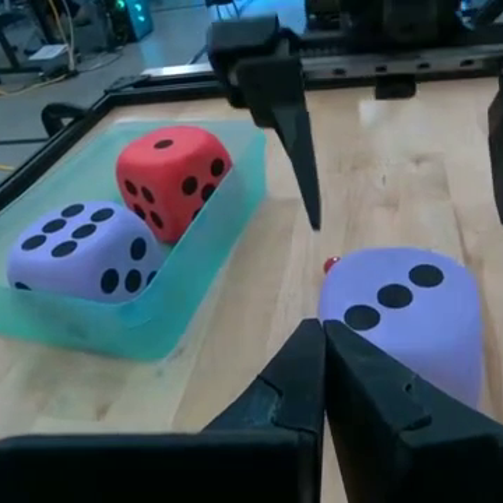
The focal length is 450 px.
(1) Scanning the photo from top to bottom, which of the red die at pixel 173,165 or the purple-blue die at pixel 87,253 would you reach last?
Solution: the purple-blue die
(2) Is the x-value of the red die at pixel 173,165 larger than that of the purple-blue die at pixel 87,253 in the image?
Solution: yes
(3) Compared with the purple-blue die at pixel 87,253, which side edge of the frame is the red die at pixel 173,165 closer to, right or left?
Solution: right
